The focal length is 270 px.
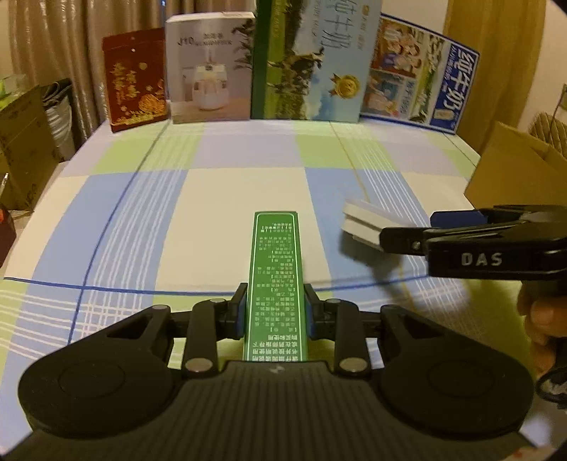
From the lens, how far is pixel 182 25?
28.6 centimetres

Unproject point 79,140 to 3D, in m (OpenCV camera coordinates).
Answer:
(-1.090, -0.462, 1.109)

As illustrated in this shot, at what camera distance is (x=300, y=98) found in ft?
1.338

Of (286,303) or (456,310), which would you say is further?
(456,310)

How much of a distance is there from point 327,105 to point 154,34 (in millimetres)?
317

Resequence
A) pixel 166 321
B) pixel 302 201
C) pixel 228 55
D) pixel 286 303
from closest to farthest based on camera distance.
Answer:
pixel 166 321, pixel 286 303, pixel 302 201, pixel 228 55

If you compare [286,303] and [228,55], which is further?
[228,55]

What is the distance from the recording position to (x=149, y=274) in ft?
0.665

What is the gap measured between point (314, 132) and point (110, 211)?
1.051ft

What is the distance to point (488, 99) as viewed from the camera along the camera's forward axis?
545 mm

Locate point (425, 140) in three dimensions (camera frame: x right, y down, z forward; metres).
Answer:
(0.296, -0.168, 0.450)

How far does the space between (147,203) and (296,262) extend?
197 mm

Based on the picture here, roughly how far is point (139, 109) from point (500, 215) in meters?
0.501

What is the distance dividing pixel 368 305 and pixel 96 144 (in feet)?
1.454

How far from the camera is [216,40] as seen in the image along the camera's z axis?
1.034 feet

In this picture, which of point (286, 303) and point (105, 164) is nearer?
point (286, 303)

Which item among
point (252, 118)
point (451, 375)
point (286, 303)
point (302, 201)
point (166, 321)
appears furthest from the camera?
point (252, 118)

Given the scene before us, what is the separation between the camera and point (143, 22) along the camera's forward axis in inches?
33.47

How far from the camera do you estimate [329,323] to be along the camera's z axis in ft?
0.334

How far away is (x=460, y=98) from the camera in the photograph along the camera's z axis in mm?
439

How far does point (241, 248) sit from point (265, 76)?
0.956 ft

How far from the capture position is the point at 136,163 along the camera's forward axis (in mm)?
315

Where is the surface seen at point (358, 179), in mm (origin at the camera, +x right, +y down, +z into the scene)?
(104, -57, 323)
